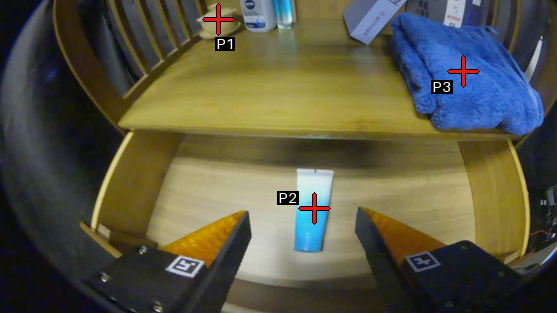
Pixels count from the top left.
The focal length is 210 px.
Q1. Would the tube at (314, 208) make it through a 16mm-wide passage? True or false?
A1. false

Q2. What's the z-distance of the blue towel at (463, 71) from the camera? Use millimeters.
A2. 139mm

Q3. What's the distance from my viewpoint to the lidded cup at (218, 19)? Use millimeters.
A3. 298mm

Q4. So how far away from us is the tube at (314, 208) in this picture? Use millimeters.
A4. 237mm

